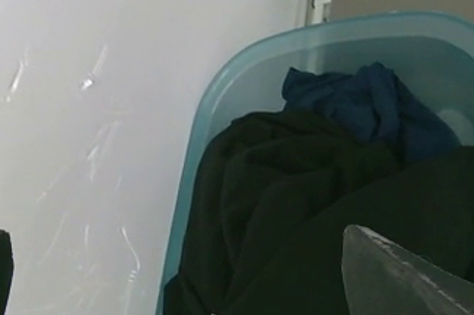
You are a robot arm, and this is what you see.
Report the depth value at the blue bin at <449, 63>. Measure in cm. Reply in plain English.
Its depth is about 37.5 cm.
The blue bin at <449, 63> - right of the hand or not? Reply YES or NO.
YES
